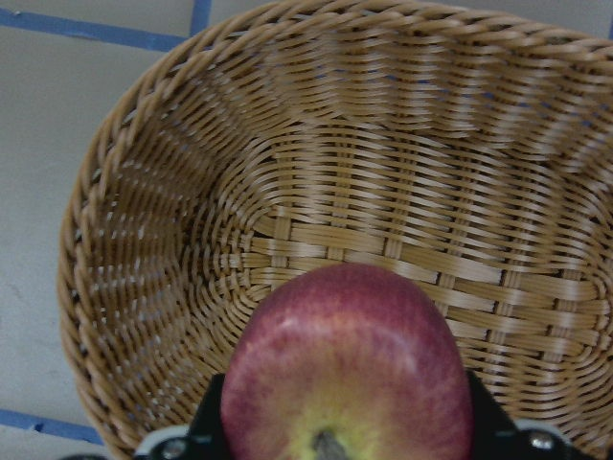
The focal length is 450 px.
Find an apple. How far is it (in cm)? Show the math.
Position in the image: (346, 369)
Edges: (230, 361), (461, 361)
Size in the image = 461 - 230 = 231 px
Actual size ≈ 6.6 cm
Depth = focal length × actual size / size in the image = 450 × 6.6 / 231 = 12.9 cm
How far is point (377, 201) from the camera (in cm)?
24.5
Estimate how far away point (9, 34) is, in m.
0.26
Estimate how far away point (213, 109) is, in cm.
21.4
